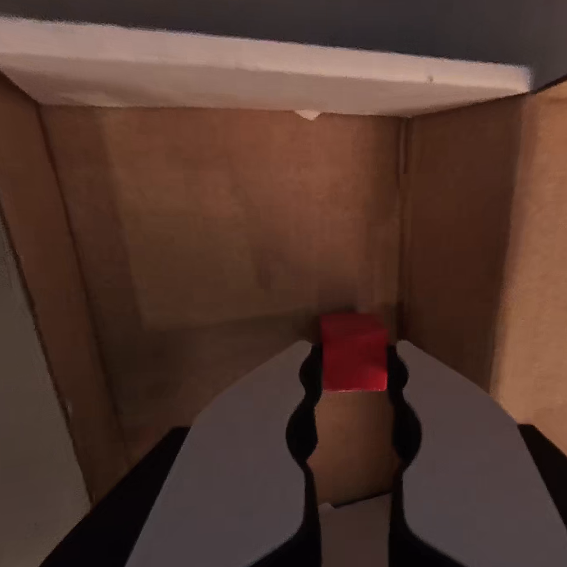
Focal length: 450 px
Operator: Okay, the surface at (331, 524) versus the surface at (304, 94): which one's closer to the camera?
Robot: The surface at (304, 94).
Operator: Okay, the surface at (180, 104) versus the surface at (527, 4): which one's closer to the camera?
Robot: The surface at (180, 104).
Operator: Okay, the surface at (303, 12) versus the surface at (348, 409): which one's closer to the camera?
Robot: The surface at (303, 12).
